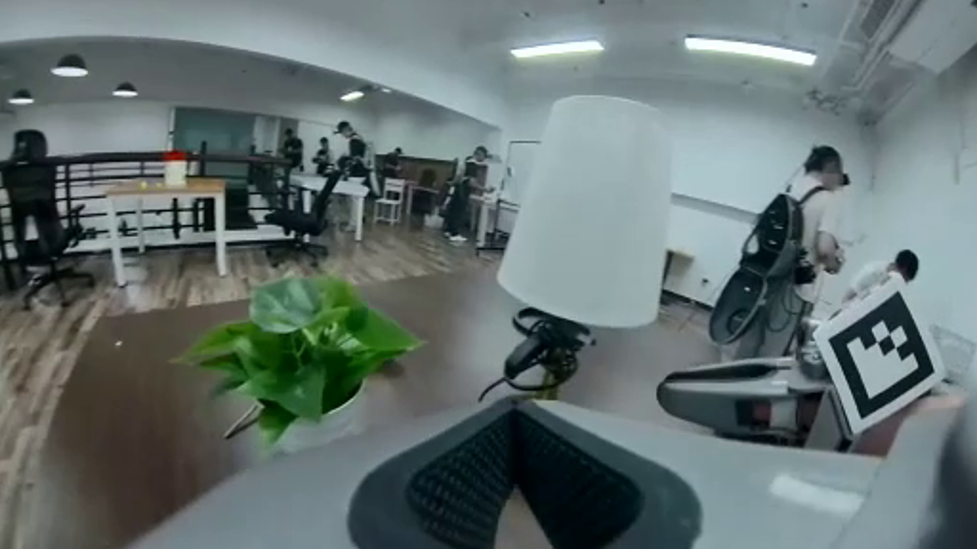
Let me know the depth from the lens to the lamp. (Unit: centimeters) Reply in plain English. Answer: Approximately 20.6cm.
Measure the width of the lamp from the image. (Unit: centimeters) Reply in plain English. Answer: Around 12.8cm across.
